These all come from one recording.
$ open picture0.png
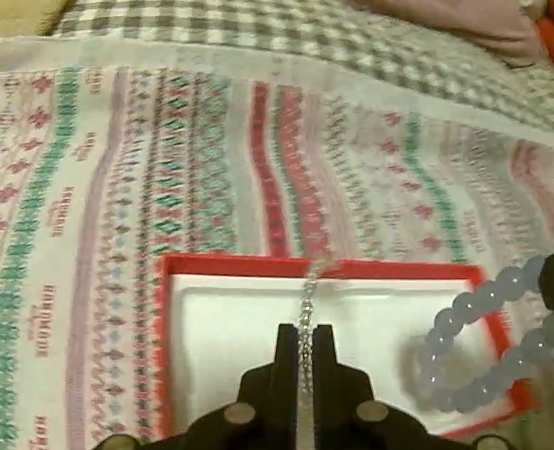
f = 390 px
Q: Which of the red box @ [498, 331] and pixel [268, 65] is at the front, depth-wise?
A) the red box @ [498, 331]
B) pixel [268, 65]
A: A)
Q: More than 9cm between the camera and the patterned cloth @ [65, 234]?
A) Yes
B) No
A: A)
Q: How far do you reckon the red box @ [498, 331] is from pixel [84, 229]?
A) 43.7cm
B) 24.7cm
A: B)
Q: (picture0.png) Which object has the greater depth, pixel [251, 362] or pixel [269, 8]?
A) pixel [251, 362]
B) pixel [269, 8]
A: B)
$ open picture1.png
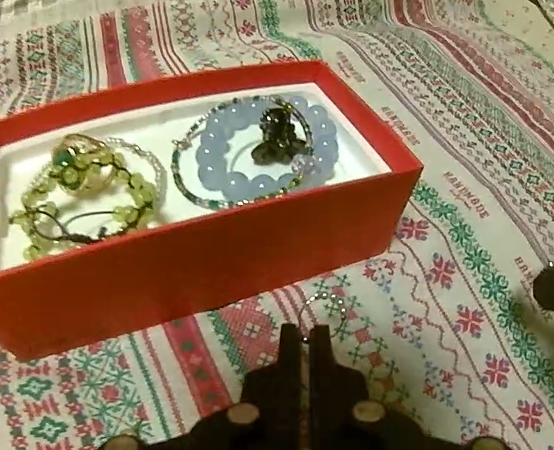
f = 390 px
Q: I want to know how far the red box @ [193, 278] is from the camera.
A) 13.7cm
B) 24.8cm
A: A)
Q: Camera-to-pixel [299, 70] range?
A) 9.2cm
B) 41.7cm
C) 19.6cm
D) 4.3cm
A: C)
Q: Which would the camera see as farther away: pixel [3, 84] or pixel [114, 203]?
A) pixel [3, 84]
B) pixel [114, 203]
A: A)
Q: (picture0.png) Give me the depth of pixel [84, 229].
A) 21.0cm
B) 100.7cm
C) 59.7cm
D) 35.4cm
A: A)
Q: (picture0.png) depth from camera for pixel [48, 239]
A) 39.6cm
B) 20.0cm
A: B)
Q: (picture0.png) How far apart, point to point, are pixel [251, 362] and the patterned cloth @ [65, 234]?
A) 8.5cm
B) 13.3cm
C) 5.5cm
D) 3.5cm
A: B)
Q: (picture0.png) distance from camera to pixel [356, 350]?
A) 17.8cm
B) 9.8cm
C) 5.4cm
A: A)
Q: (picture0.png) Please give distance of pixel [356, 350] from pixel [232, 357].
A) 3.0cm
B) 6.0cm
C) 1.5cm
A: B)
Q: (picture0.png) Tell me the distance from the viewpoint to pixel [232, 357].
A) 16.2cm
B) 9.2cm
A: A)
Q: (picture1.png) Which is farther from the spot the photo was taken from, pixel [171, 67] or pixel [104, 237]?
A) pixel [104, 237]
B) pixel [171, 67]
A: B)
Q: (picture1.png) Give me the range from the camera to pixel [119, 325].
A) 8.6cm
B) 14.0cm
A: B)
